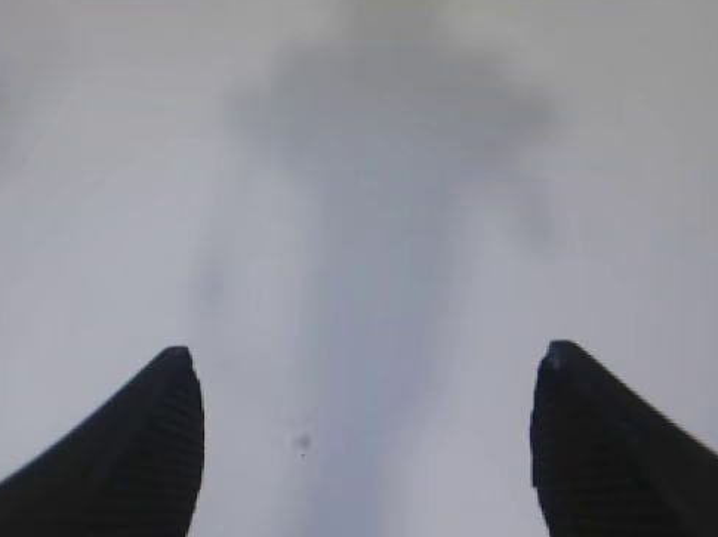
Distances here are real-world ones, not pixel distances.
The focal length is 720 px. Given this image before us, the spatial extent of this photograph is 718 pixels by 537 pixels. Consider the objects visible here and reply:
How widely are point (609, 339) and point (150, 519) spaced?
12.38 inches

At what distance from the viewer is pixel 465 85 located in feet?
1.27

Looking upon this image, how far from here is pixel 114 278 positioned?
0.41 metres

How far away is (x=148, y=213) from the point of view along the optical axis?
0.41m

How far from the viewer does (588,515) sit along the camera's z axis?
0.10 m

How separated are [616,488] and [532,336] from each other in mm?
297

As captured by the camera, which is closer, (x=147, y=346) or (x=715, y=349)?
(x=715, y=349)

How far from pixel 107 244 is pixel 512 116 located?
0.24 metres

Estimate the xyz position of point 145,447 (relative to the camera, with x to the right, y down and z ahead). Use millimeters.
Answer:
(-27, 23, 95)

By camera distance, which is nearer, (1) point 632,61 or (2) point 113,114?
(1) point 632,61

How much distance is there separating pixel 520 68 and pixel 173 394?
325mm

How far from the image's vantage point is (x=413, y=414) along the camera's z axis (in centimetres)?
38.5

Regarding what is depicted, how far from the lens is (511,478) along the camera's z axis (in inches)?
14.84

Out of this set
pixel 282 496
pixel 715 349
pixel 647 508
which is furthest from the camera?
pixel 282 496

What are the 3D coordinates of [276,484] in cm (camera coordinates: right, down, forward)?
(-4.3, 11.3, 39.4)

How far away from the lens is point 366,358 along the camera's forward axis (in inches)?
15.34

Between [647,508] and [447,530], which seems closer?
[647,508]

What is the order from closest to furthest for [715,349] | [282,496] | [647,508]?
[647,508] < [715,349] < [282,496]

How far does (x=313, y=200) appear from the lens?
0.40 m

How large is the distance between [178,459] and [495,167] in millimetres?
303

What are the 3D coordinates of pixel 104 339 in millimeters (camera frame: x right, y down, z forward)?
(-141, 39, 411)

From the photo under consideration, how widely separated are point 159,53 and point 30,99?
3.19 inches

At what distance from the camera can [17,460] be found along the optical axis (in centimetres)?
41.6
